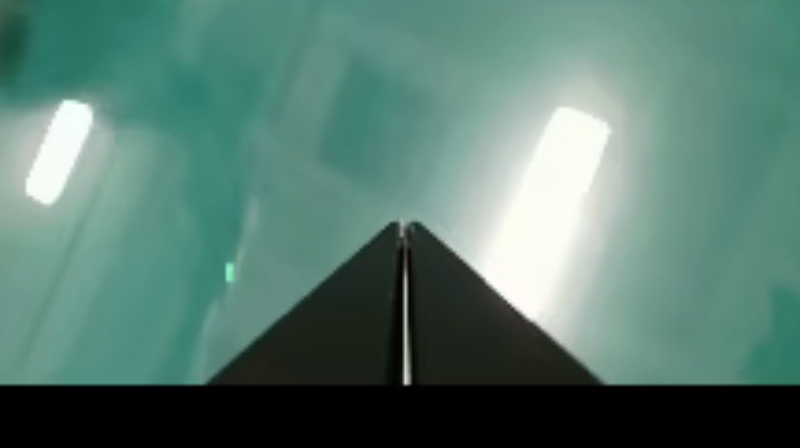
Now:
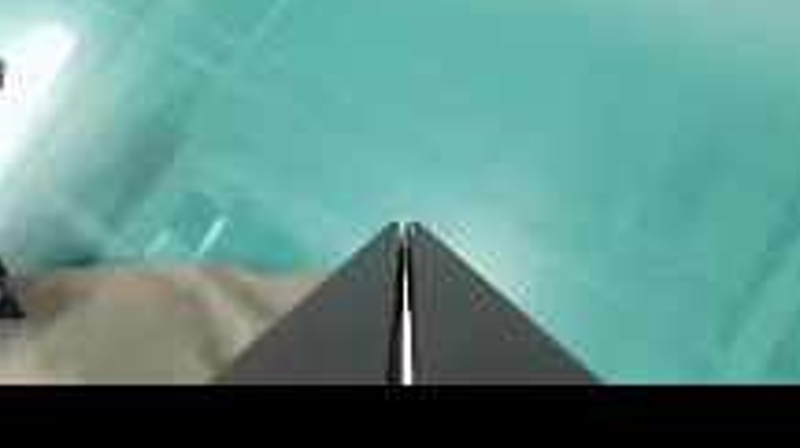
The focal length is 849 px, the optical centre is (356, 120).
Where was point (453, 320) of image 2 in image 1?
on the gripper
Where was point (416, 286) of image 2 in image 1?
on the gripper
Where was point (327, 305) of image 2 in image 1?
on the gripper
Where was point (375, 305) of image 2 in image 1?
on the gripper
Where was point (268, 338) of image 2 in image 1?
on the gripper
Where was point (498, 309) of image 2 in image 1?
on the gripper
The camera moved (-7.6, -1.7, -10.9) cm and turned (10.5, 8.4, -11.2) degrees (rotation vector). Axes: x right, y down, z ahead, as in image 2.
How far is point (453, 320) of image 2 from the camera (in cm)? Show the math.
Match in image 1: it moves with the camera, so can't triangulate
Depth ≈ 12.2 cm
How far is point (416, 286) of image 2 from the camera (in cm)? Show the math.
Match in image 1: it moves with the camera, so can't triangulate
Depth ≈ 14.3 cm
